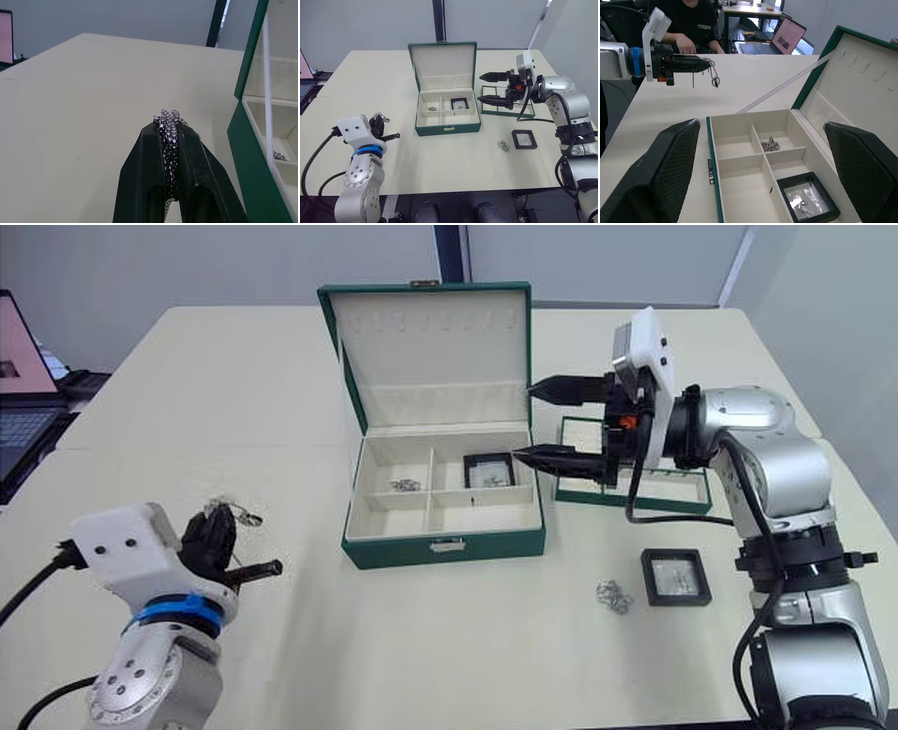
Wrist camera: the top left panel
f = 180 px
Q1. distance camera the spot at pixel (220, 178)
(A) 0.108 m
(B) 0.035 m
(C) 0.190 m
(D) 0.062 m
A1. D

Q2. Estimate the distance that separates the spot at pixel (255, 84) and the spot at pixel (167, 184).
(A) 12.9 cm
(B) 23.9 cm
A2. B

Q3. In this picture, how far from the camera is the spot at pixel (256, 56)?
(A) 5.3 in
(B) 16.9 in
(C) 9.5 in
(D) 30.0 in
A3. C

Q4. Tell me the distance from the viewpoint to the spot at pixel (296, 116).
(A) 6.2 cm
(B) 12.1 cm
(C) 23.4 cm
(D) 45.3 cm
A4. C

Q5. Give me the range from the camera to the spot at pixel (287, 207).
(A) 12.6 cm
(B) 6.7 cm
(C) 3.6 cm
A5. A

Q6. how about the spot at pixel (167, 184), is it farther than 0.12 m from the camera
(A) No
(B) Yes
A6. A

